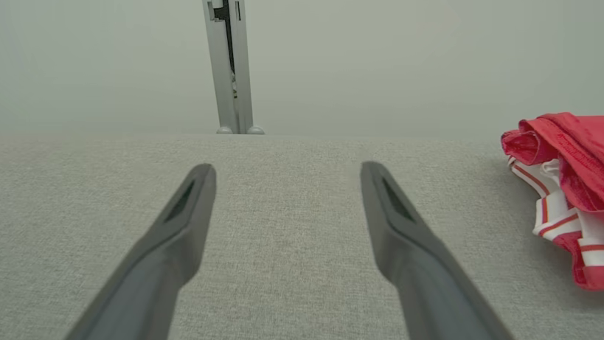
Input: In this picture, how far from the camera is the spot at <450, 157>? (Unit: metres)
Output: 0.427 m
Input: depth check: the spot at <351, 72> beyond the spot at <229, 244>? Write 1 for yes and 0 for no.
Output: 1
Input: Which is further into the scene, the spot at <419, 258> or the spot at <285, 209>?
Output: The spot at <285, 209>
